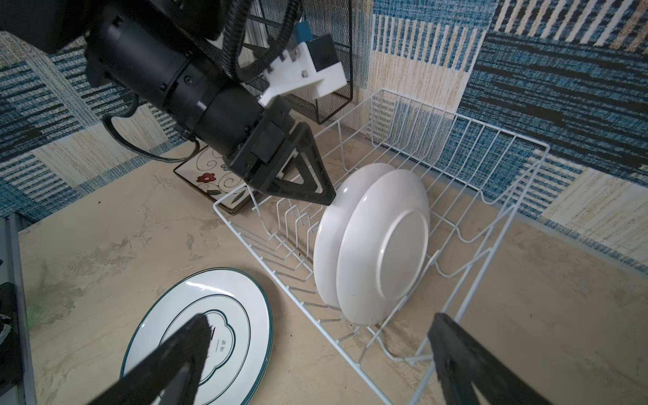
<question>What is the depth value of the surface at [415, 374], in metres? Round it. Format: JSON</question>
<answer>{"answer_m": 0.30}</answer>
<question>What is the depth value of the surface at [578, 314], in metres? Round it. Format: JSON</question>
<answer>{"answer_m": 0.32}</answer>
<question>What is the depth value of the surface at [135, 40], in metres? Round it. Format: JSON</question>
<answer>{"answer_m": 0.14}</answer>
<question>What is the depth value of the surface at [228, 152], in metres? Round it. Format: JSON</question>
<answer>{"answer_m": 0.19}</answer>
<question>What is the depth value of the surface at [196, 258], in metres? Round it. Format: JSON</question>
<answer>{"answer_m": 0.43}</answer>
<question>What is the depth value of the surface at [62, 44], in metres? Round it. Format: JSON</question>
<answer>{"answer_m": 0.13}</answer>
